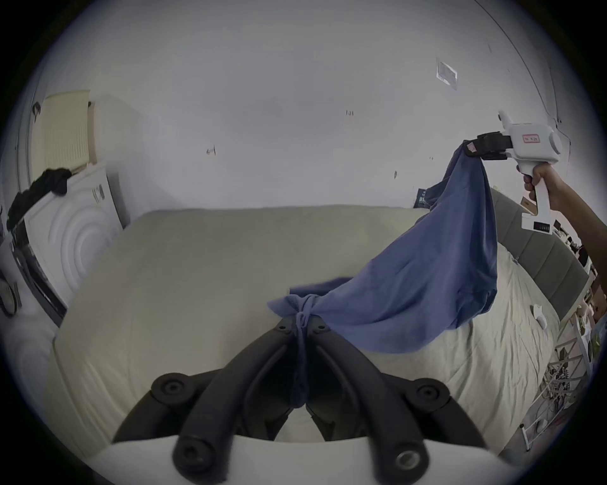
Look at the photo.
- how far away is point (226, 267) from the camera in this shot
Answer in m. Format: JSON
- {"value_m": 0.453}
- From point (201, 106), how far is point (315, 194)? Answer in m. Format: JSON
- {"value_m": 0.708}
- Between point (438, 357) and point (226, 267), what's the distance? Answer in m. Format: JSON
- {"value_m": 0.562}
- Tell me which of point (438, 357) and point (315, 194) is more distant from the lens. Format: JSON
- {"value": "point (315, 194)"}
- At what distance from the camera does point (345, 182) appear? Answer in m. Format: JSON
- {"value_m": 0.885}
